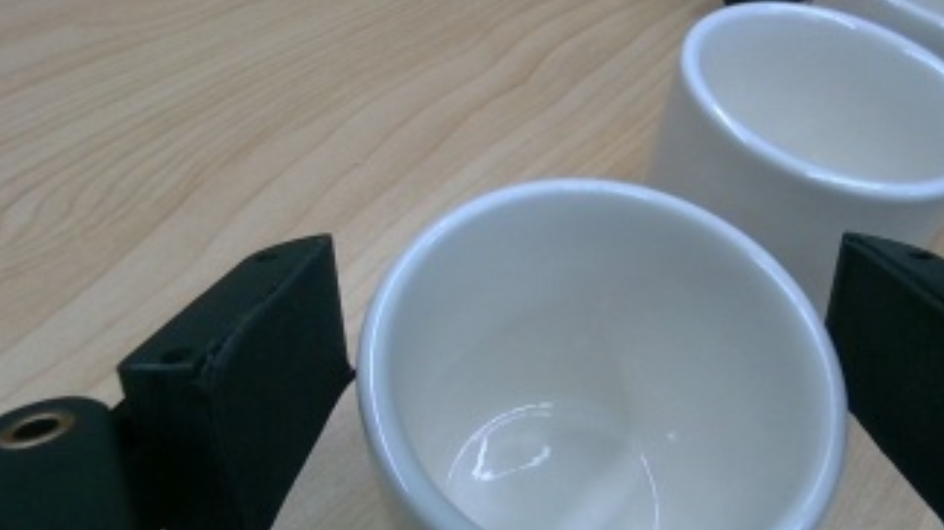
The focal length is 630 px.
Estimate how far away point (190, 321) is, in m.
0.075
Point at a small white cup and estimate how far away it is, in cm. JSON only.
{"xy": [828, 135], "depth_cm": 15.2}
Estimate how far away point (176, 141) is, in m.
0.194
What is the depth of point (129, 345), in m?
0.151
